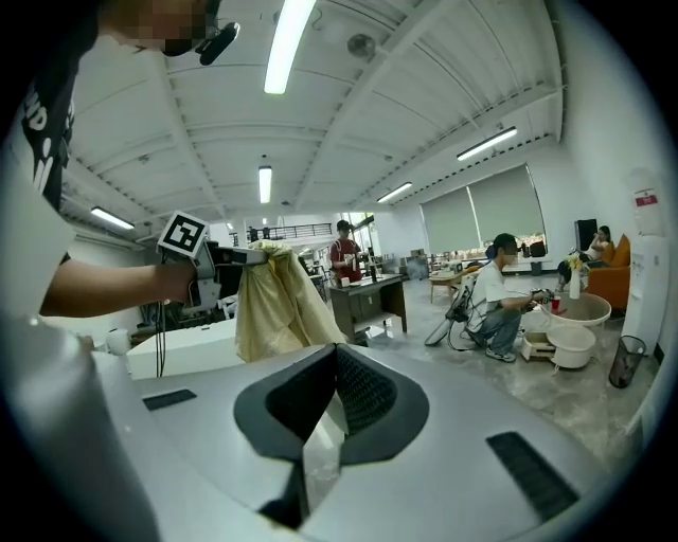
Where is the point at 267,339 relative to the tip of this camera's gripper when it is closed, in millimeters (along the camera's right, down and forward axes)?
(-119, 72, 149)

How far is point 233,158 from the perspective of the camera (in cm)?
186.9

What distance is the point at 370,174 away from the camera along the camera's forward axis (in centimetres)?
321.6

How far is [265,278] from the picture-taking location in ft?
0.960

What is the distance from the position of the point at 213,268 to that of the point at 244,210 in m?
4.202

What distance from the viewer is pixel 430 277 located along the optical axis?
8.420 feet

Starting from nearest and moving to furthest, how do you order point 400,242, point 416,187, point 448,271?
point 448,271 → point 416,187 → point 400,242

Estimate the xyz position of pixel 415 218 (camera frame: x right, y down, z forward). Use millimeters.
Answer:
(2249, -1475, 4288)

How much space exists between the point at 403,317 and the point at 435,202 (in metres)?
3.686

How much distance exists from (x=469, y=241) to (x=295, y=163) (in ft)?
14.432

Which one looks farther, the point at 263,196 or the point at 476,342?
the point at 263,196

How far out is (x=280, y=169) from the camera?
2.511 m

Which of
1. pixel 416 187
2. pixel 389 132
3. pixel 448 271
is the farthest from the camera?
pixel 416 187

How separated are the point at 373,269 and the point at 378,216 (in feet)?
12.858

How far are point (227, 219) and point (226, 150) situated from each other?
215.5 centimetres

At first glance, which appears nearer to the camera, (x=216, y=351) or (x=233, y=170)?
(x=216, y=351)

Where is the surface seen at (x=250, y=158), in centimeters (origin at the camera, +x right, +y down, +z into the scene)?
(-137.0, -172.3, 200.0)

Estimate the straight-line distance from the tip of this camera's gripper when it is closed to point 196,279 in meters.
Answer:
0.236

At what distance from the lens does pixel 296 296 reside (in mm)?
296

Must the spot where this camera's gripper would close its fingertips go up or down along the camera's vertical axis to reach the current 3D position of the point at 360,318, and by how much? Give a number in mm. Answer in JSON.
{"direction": "down", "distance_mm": 557}

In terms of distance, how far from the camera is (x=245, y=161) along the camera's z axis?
6.655ft

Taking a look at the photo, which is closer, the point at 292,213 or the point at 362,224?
the point at 292,213

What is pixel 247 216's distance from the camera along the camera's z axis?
3.554 m

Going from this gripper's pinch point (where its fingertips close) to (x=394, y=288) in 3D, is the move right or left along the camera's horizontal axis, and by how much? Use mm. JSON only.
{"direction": "right", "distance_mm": 704}

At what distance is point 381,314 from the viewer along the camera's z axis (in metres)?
2.058

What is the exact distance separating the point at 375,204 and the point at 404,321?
12.092 ft

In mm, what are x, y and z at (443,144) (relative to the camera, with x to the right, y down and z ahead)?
(1811, -2162, 2051)
